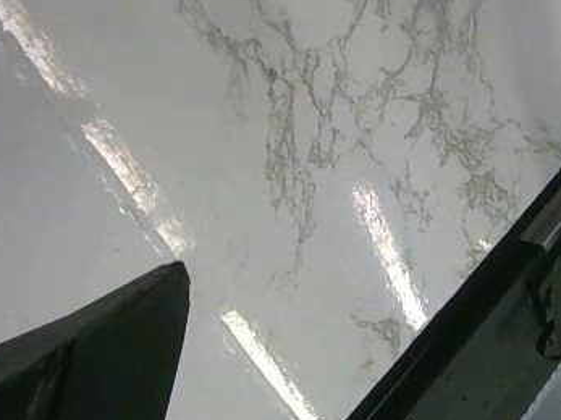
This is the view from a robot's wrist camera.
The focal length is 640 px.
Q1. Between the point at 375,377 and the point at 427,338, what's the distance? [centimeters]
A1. 4.7 cm or so.

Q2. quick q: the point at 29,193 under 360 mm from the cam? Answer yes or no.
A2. yes

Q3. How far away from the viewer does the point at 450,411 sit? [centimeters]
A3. Maybe 39.3 cm.

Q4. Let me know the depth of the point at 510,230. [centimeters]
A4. Maybe 40.2 cm.

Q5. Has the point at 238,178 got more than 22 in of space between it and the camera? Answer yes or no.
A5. no

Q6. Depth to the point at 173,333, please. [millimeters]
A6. Around 142 mm.

